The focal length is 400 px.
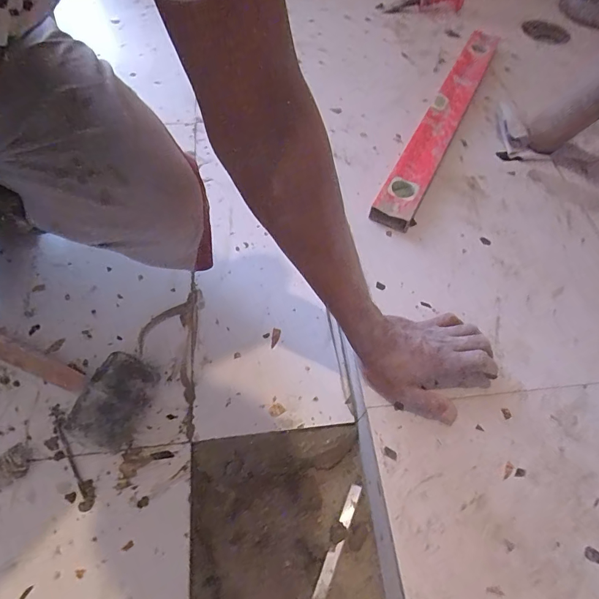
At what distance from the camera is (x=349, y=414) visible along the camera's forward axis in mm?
498

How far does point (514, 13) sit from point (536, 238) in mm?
642

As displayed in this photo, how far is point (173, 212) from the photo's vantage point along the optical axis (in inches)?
16.24

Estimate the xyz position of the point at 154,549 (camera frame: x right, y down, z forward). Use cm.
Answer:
(-15.2, 26.3, 42.4)

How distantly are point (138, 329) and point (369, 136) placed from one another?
0.493 meters

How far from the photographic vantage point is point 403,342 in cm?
44.9

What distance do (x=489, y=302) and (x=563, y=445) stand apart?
0.185 m

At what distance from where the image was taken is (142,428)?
48.7cm

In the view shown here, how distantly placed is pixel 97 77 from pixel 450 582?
0.595 meters

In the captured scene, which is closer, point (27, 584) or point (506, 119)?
point (27, 584)

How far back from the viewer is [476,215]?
607 mm

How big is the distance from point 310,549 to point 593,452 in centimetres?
32.7

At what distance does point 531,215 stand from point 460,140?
0.181m

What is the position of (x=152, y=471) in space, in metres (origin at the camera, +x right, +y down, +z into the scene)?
(-0.168, 0.198, 0.463)

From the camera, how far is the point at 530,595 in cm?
36.9

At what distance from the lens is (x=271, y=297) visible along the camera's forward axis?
0.583m

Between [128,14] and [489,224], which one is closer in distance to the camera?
[489,224]

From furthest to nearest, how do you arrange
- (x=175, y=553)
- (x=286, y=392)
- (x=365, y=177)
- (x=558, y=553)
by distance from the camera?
(x=365, y=177)
(x=286, y=392)
(x=175, y=553)
(x=558, y=553)

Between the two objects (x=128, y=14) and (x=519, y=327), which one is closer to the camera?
(x=519, y=327)

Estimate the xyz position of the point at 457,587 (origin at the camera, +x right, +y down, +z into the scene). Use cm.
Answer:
(14.5, 26.4, 37.0)

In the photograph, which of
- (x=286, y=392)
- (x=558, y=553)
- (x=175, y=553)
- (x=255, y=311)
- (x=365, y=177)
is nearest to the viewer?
(x=558, y=553)

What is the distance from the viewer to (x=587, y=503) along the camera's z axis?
41.3 centimetres

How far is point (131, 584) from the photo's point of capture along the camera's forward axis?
40.7 cm
